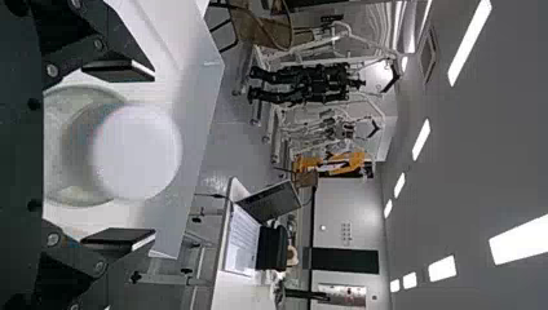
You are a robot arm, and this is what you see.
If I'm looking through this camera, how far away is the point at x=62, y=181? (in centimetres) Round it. Depth: 13 centimetres.
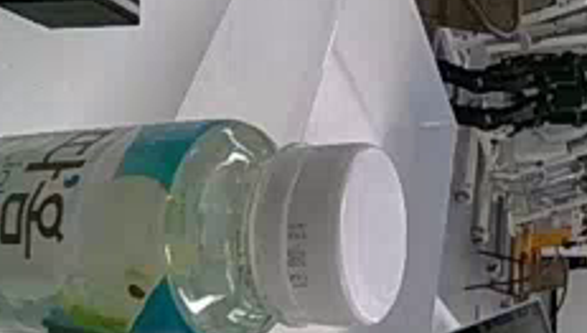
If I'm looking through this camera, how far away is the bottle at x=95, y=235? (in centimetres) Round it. Depth: 12 centimetres.
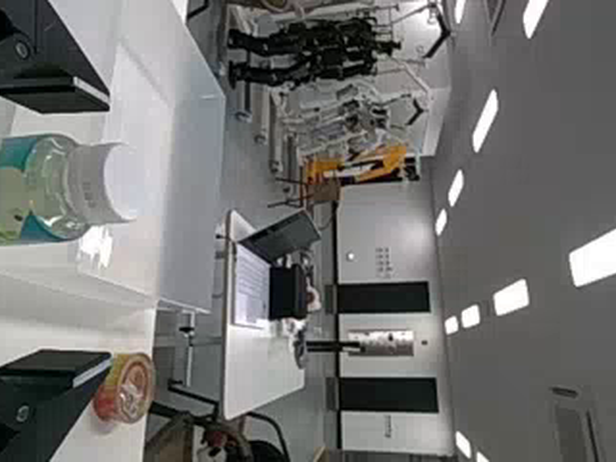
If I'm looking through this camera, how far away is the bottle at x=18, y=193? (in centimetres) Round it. Depth: 19 centimetres.
